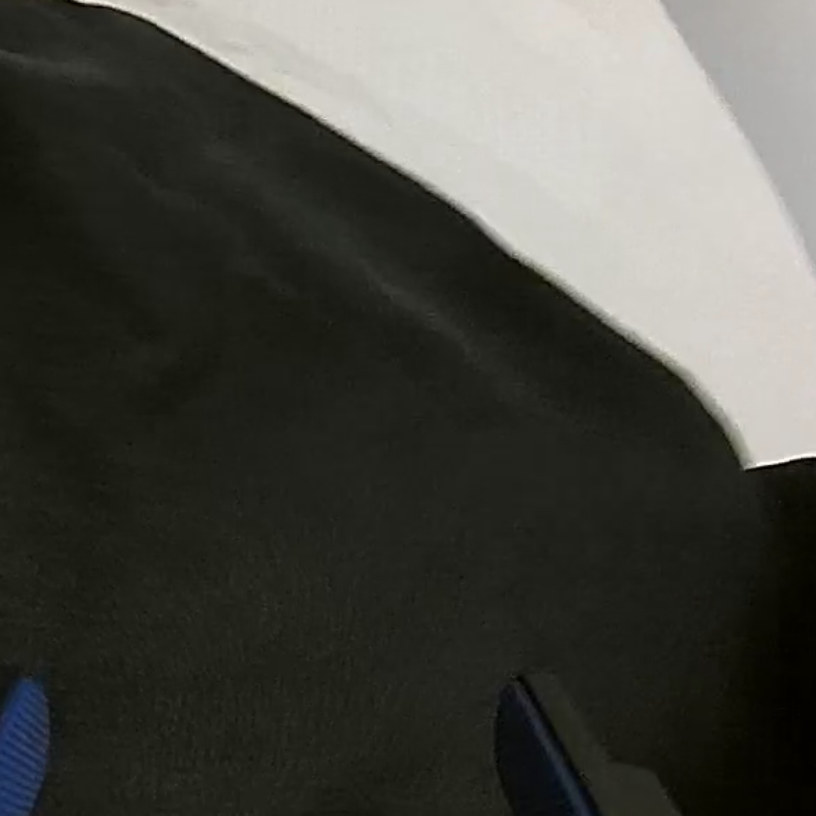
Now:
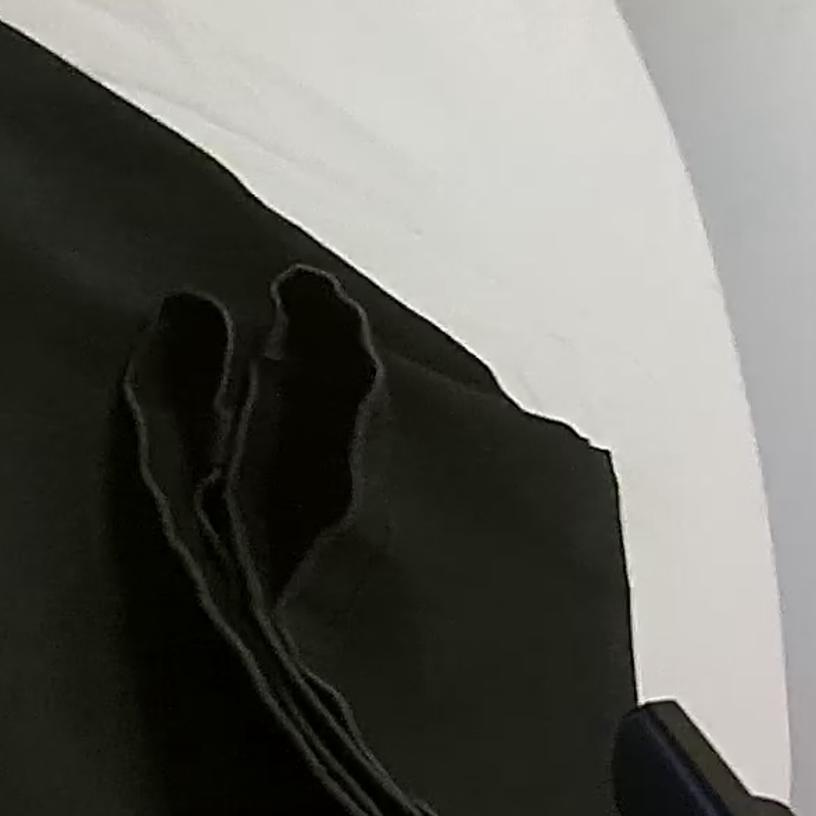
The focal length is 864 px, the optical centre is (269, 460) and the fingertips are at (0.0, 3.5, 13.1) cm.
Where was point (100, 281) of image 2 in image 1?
[410, 306]
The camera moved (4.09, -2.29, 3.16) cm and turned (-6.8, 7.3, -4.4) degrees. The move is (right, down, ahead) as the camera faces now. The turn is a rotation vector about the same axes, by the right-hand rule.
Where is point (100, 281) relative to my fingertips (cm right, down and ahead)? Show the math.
In image 1: (410, 306)
Lens distortion: small
With the camera's turn undone = (410, 306) rotated by (6.8, -7.3, 4.4) degrees = (317, 208)
Shift in x = 317 − 100 = 217 px
Pixels from centre = 317 − 269 = 48 px
Depth = (focal length × move right − pixels from centre × move ahead) / shift = (864 × 4.09 − 48 × 3.16) / 217 = (3533.76 − 151.68) / 217 = 3382.08 / 217 = 15.6 cm
Right of the camera = (x − centre x) × depth / focal length = (100 − 269) × 15.6 / 864 = -3.1 cm
Down from the camera = (y − centre y) × depth / focal length = (281 − 460) × 15.6 / 864 = -3.2 cm
Offset = (right, down, depth) − fingertips = (-3.1, -3.2, 15.6) − (0.0, 3.5, 13.1) = (-3.1, -6.7, 2.5) cm
Between the fingers? no
